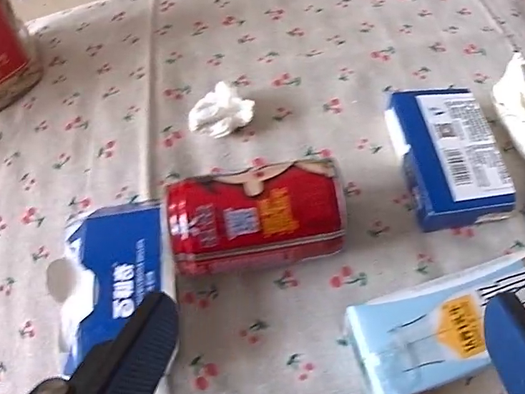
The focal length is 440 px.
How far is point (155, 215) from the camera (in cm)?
21.9
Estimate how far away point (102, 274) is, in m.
0.199
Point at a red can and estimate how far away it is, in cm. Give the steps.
Pixel: (254, 215)
Edges: (167, 229), (344, 203)
Apparent size = sqrt((344 - 167)^2 + (229 - 203)^2) = 179 px
True size ≈ 8.4 cm
Depth = focal length * true size / apparent size = 440 * 8.4 / 179 = 20.6 cm
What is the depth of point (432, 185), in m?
0.241
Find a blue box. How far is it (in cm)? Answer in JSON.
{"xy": [451, 157], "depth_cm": 25.2}
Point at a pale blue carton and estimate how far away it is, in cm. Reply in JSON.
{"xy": [455, 333], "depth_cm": 18.1}
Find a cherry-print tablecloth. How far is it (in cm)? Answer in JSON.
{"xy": [276, 46], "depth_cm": 33.0}
